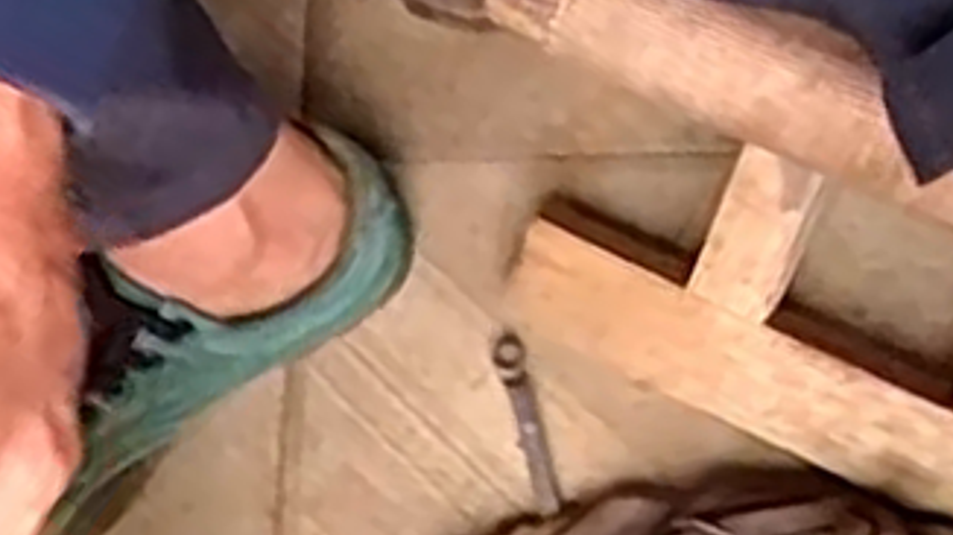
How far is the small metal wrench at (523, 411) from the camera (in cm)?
68.9
